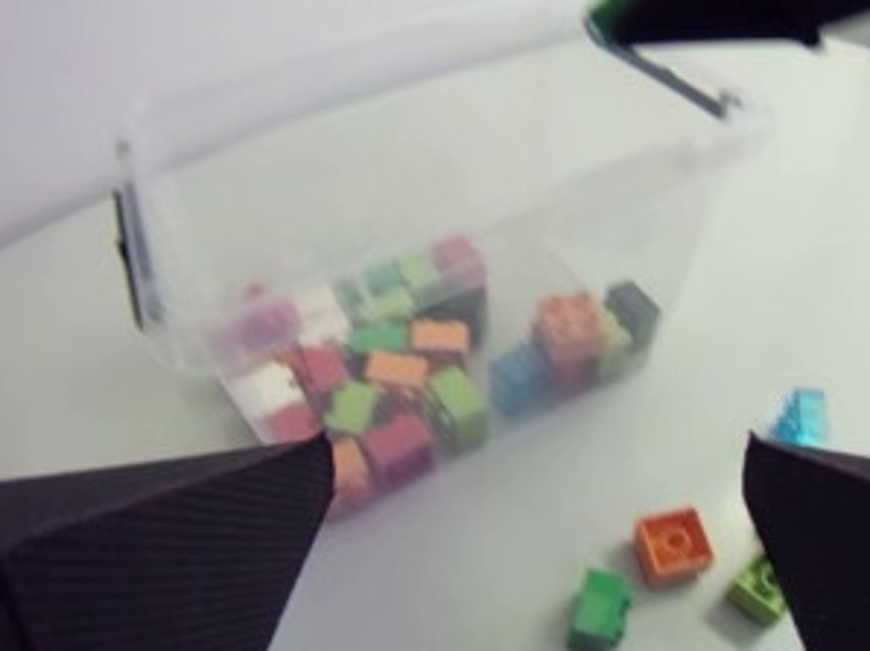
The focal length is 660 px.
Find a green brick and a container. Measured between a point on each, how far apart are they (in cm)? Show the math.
Green brick: pixel (599, 614), depth ≈ 26.3 cm
Container: pixel (410, 205), depth ≈ 41.1 cm
Gap across the image ≈ 22.2 cm
Depth gap = 41.1 - 26.3 = 14.8 cm
Total distance = √(gap across the image² + depth gap²) = √(22.2² + 14.8²) = 26.7 cm
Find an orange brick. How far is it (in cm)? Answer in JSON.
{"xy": [670, 535], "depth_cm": 30.4}
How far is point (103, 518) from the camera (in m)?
0.05
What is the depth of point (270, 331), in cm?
19.2
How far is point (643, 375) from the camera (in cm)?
40.4
